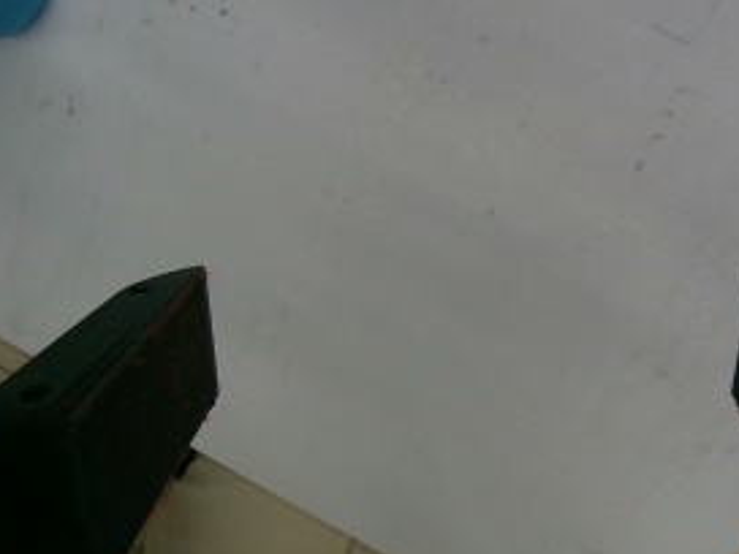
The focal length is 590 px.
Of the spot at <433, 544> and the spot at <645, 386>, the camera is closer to the spot at <645, 386>.
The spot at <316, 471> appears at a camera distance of 31 cm.
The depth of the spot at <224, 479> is 42 cm.
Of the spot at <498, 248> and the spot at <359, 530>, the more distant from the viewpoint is the spot at <359, 530>.
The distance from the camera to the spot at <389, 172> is 26 cm.
